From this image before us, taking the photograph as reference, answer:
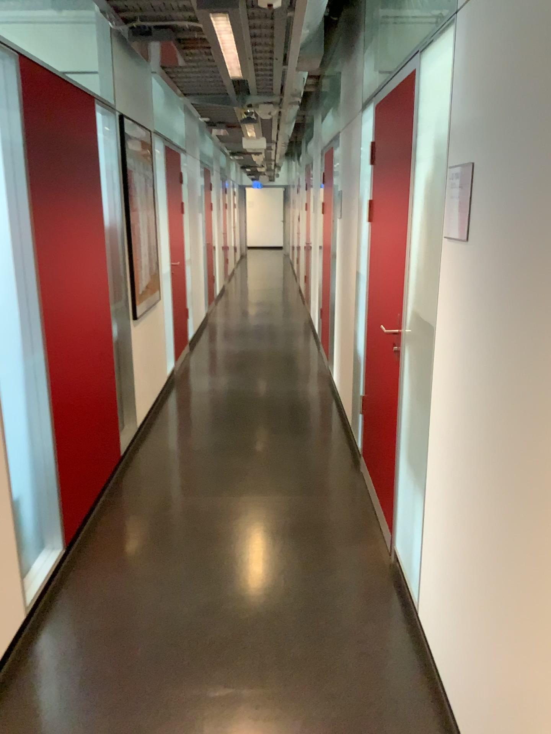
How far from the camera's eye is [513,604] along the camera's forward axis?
4.54ft

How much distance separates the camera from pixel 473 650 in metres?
1.66

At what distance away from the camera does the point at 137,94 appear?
441 centimetres

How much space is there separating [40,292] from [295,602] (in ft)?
5.47

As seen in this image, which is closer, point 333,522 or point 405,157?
point 405,157

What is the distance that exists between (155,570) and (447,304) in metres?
1.77

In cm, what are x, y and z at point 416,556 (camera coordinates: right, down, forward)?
(54, 76, 235)

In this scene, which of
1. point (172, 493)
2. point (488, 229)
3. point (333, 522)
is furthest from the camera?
point (172, 493)

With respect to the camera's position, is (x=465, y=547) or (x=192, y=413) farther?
(x=192, y=413)

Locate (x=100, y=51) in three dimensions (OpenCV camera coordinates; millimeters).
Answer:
(-1067, -1888, 3768)

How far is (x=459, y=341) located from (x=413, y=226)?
72cm

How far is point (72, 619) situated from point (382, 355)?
1.91 meters

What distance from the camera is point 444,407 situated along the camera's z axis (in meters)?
1.94

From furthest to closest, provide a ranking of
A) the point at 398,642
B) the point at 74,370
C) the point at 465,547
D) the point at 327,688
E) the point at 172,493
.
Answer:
the point at 172,493 > the point at 74,370 > the point at 398,642 > the point at 327,688 > the point at 465,547

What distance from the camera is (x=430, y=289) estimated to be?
2.22m

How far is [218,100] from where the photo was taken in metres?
4.35

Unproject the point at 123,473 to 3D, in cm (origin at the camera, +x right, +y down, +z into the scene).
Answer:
(-93, 70, 377)

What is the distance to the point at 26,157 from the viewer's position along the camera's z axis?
247 cm

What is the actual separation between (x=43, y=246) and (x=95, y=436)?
115 centimetres

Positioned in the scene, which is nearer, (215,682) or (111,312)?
(215,682)

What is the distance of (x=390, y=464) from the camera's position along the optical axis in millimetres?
3148

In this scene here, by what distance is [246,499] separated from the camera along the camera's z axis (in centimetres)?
343

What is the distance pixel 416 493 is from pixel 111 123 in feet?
8.89
